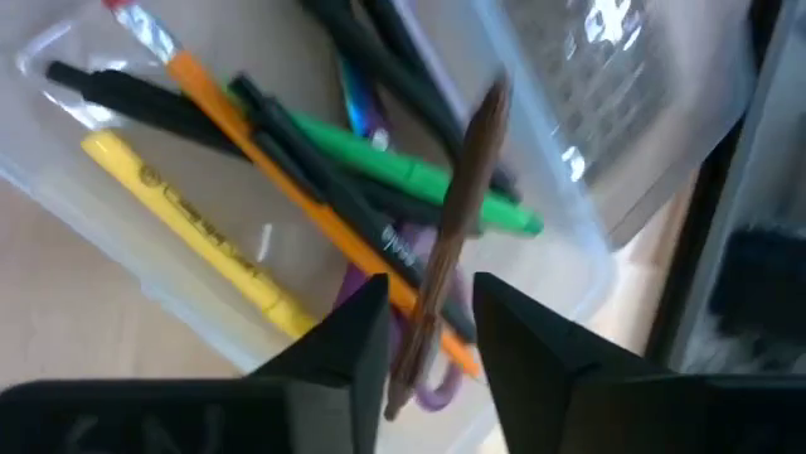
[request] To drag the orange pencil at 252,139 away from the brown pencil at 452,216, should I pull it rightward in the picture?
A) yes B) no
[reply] B
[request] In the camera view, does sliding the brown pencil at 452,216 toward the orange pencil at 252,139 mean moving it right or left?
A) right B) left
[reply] B
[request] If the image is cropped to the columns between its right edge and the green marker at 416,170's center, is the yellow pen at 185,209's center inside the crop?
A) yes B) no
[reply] B
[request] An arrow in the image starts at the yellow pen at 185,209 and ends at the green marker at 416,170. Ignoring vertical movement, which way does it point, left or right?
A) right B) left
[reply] A
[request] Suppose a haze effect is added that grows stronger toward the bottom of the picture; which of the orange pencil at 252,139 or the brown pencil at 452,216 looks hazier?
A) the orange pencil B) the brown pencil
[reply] B
